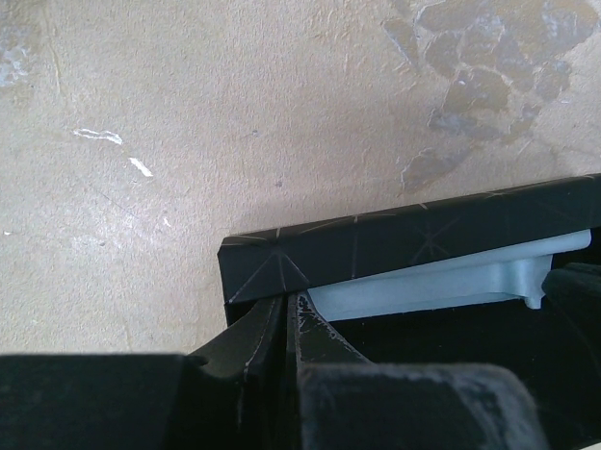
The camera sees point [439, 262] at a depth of 15 centimeters.
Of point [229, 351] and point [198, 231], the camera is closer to point [229, 351].
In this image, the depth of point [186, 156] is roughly 15 centimeters.
